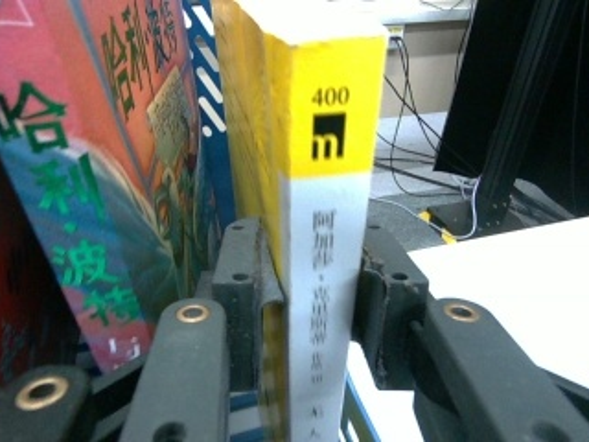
Input: In this picture, how far from the camera is the surface at x=534, y=98?
1) 0.8 meters
2) 0.4 meters
3) 1.2 meters
4) 0.5 meters
Output: 3) 1.2 meters
Input: The surface at x=455, y=223 is it farther from camera than the surface at x=501, y=39?
1) No
2) Yes
Output: 2) Yes
Input: Report the depth value at the surface at x=464, y=28.
1) 0.8 meters
2) 1.5 meters
3) 0.4 meters
Output: 2) 1.5 meters
Input: Give an estimate of the distance between the surface at x=501, y=39 and the surface at x=494, y=131.
1) 0.3 meters
2) 0.2 meters
3) 0.4 meters
4) 0.1 meters
Output: 1) 0.3 meters
Input: How far back from the lens is the surface at x=494, y=131?
1) 1.3 meters
2) 0.9 meters
3) 2.1 meters
Output: 1) 1.3 meters
Input: Give me the depth of the surface at x=485, y=87.
1) 0.6 meters
2) 1.3 meters
3) 2.6 meters
4) 0.3 meters
Output: 2) 1.3 meters
Input: Judge whether the surface at x=420, y=144 lies more than 3 meters away from the camera.
1) No
2) Yes
Output: 1) No
Input: Estimate the real-world distance between the surface at x=420, y=144 and the surface at x=534, y=98.
1) 0.6 meters
2) 1.6 meters
3) 2.8 meters
4) 0.9 meters
Output: 1) 0.6 meters
